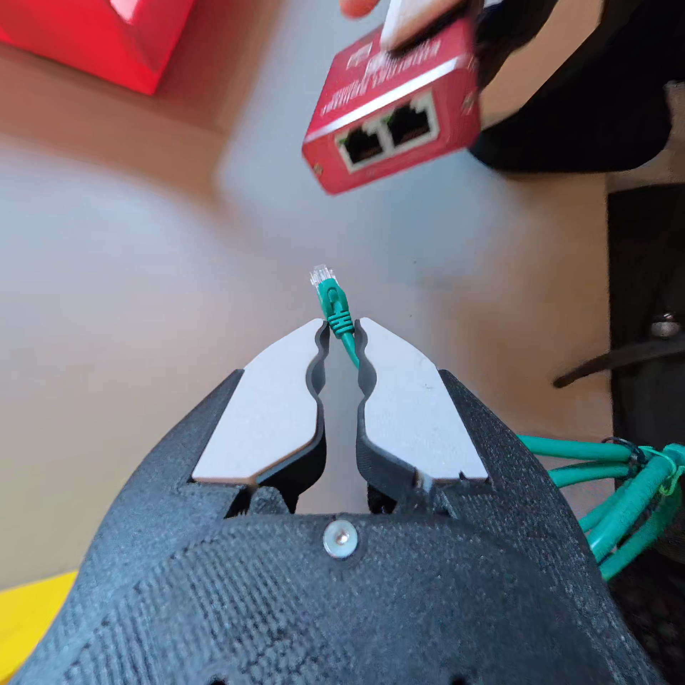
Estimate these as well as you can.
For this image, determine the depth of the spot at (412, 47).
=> Maybe 9.1 centimeters.
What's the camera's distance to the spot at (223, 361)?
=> The depth is 18.7 centimeters.
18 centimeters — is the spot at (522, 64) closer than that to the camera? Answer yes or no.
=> yes
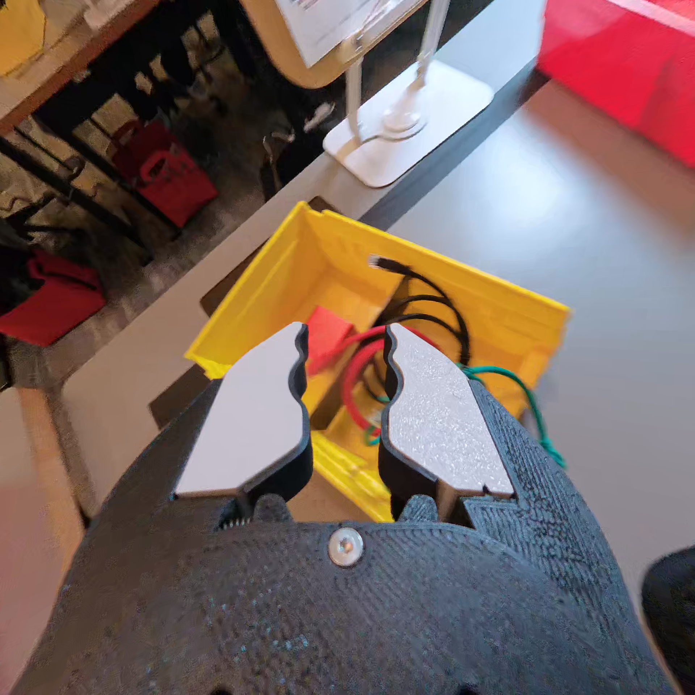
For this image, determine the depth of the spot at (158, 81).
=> Maybe 167.7 centimeters.
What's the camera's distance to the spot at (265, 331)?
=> The depth is 37.2 centimeters.
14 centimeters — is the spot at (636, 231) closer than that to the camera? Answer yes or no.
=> no
